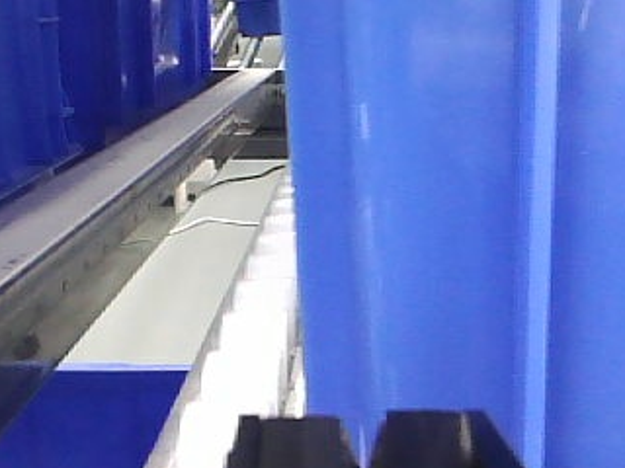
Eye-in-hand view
Query: How far off is the spot at (x=450, y=6) from whoever took this picture?
Result: Close to 16.8 centimeters.
Query: Work out how far the spot at (x=567, y=98) is from the camera's viewpoint.
Result: I'd say 17.1 centimeters.
Query: Which one is more in the foreground, the spot at (x=418, y=184) or the spot at (x=264, y=270)?
Result: It looks like the spot at (x=418, y=184) is nearer.
Query: Depth to the spot at (x=553, y=463), please.
Result: I'd estimate 20.0 centimeters.
Query: depth of the spot at (x=456, y=135)
Result: About 17.6 centimeters from the camera.
Query: I want to know how far the spot at (x=307, y=248) is from the camera.
Result: Roughly 20.5 centimeters.
